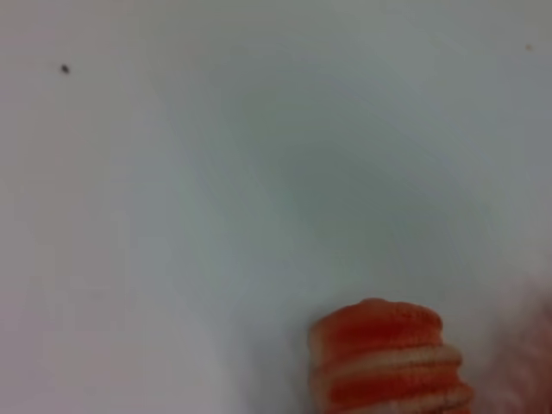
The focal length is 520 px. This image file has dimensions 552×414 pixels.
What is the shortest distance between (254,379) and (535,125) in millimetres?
221

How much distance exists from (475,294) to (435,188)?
5.7cm

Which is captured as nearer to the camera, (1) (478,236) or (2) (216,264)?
(2) (216,264)

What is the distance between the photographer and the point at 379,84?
295mm

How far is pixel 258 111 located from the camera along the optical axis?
10.60 inches

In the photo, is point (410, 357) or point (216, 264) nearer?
point (410, 357)

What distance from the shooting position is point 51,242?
21.7 cm

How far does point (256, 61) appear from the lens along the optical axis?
283mm

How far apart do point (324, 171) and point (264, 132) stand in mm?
36

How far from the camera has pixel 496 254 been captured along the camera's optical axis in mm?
263

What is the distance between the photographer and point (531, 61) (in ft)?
1.091

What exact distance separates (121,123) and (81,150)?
2.3 centimetres

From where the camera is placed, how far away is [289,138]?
0.874 feet

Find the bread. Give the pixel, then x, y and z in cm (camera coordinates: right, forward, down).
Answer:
(389,359), at (4.2, 18.7, 5.3)

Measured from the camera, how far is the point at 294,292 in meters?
0.231

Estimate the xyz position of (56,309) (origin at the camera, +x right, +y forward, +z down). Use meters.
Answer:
(-0.083, 0.207, 0.039)

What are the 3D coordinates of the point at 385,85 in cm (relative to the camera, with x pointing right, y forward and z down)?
(6.4, 29.6, -6.9)

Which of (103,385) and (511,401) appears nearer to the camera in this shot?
(103,385)
